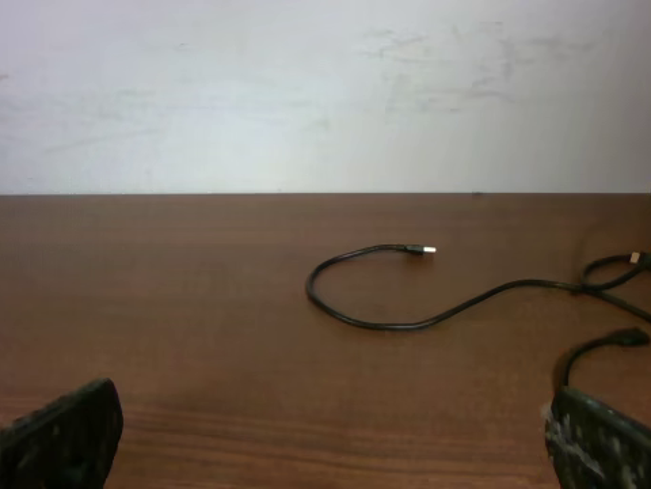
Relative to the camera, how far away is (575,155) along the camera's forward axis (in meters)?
0.564

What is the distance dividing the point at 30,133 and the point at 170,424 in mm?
548

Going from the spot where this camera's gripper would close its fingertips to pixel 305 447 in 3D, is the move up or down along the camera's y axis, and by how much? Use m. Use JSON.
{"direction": "down", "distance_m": 0.094}

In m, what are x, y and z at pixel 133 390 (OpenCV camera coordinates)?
(-0.142, 0.108, 0.330)

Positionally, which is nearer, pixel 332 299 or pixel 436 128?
pixel 332 299

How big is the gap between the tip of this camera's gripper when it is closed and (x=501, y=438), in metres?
0.229

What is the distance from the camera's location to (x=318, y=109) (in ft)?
1.890

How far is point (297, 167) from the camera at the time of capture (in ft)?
2.033

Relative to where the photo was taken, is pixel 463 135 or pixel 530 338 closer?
pixel 530 338

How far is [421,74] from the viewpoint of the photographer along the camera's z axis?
1.771 ft

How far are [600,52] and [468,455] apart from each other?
486 millimetres

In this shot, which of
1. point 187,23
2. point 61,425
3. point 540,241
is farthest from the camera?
point 187,23

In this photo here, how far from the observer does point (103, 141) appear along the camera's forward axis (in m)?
0.636

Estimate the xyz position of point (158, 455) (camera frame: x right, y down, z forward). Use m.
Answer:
(-0.106, 0.134, 0.281)

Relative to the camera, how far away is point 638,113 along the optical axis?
1.735 feet

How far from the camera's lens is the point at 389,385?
0.319 metres

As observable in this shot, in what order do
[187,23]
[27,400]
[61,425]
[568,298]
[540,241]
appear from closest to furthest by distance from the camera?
[61,425], [27,400], [568,298], [540,241], [187,23]

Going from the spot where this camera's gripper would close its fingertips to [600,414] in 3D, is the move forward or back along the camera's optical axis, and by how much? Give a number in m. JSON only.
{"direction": "back", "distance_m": 0.018}

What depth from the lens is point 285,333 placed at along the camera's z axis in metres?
0.376

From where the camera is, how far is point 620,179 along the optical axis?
57.2 centimetres

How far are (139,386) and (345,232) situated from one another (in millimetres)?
278

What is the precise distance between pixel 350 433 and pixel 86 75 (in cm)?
57.3

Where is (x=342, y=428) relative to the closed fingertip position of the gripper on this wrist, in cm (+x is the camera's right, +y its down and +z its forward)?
(0.9, 8.6, 19.4)

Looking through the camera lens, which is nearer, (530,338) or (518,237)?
(530,338)

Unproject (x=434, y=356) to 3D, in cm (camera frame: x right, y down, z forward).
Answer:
(8.5, 8.7, 34.1)

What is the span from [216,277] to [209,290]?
2.2 cm

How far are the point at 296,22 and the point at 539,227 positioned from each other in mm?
379
